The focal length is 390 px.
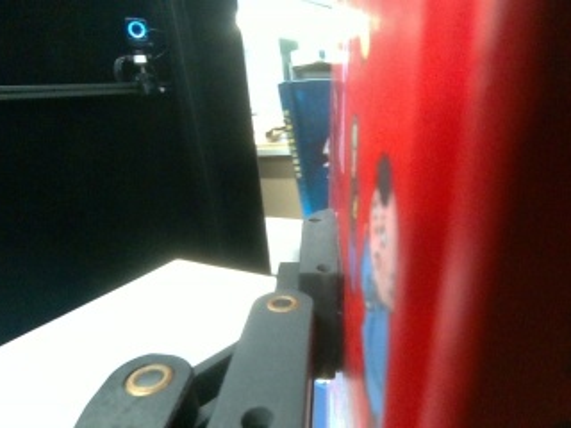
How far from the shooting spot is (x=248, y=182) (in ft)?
5.585

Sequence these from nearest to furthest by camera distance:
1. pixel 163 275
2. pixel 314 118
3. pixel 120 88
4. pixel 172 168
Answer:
pixel 314 118, pixel 163 275, pixel 120 88, pixel 172 168

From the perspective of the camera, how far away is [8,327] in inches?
49.50

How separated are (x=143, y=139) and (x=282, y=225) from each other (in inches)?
34.86

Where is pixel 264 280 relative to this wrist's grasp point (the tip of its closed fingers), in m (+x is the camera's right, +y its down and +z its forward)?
(-0.052, 0.106, 0.550)

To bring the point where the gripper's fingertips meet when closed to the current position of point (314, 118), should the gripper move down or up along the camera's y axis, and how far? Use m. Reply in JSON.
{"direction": "up", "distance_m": 0.076}

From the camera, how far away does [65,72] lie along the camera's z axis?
1368 millimetres

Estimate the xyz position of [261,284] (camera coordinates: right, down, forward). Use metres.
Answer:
(-0.039, 0.118, 0.652)

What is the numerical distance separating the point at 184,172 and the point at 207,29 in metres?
0.593

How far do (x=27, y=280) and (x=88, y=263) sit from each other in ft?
0.626

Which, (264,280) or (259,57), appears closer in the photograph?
(264,280)

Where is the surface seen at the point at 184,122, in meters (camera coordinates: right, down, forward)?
(-0.419, -0.386, 1.673)

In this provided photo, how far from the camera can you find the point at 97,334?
57.2cm

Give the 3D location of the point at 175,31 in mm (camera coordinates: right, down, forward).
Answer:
(-419, -705, 1531)

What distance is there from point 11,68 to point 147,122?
45.6 cm

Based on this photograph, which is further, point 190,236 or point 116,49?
point 190,236

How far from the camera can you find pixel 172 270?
761 mm

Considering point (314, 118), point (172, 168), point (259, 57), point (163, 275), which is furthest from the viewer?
point (259, 57)

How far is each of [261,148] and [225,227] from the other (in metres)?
0.481

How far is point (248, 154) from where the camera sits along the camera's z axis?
1.665 meters

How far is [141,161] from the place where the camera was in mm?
1593

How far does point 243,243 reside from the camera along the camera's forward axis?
1.790 meters

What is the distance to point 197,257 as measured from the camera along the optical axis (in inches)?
72.62

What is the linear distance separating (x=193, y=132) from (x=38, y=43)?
0.574m

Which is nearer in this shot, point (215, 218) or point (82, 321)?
point (82, 321)

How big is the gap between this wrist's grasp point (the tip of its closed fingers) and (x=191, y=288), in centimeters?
60.2
